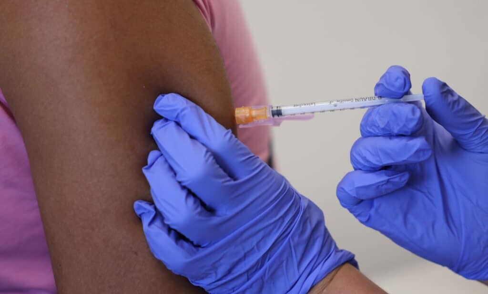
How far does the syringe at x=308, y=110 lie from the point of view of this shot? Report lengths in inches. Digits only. 14.4
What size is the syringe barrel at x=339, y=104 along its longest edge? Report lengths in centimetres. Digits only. 8.9
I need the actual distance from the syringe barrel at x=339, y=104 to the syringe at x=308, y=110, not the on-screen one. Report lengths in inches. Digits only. 0.8
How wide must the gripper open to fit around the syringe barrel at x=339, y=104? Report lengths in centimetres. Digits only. 0.5
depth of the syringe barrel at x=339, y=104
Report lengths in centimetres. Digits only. 37.1
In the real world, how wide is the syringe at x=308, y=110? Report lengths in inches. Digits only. 0.3
